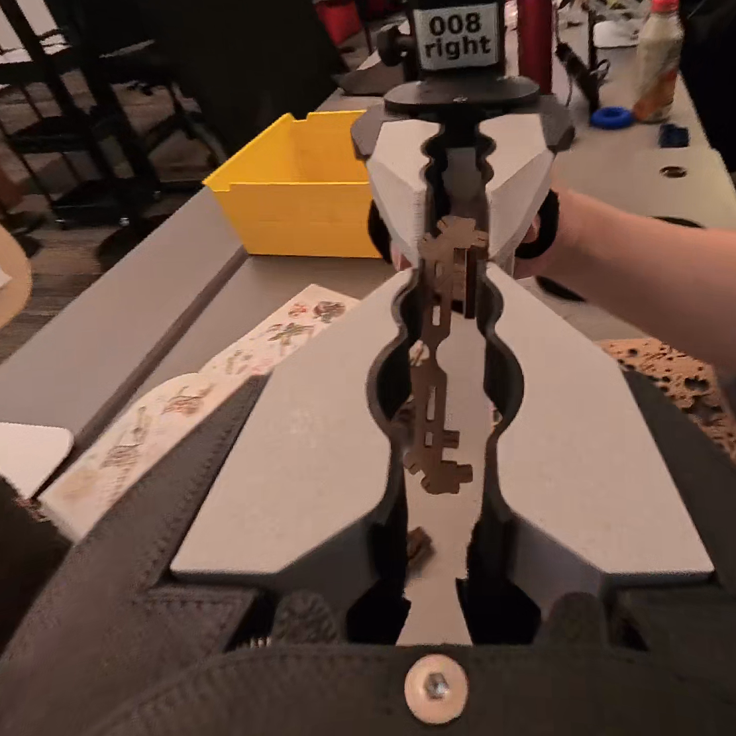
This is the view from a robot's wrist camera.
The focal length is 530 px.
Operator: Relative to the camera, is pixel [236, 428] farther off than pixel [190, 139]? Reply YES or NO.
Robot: NO
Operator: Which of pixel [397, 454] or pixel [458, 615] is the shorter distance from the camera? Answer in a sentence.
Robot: Pixel [397, 454] is nearer.
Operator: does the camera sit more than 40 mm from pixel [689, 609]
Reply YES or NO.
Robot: YES
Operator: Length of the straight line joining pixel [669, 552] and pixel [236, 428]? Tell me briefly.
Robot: Straight line: 65 mm.
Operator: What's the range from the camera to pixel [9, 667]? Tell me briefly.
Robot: Roughly 66 mm from the viewpoint.
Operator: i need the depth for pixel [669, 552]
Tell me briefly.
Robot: 63 mm.
